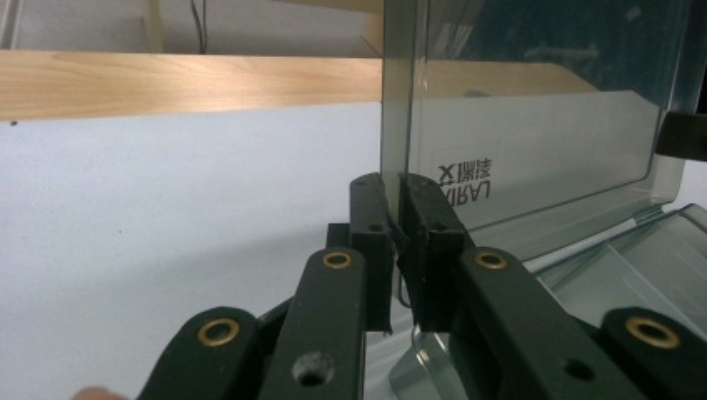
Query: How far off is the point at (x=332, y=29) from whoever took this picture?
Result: 206.7 cm
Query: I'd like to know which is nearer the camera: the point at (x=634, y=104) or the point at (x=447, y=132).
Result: the point at (x=447, y=132)
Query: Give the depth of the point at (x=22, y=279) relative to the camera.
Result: 11.7 cm
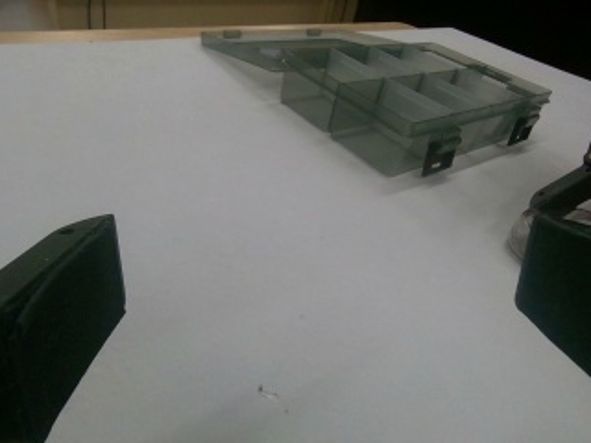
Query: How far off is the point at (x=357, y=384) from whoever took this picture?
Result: 15.1 cm
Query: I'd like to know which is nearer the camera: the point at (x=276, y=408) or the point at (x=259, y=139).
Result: the point at (x=276, y=408)
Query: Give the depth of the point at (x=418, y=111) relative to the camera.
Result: 28.7 cm
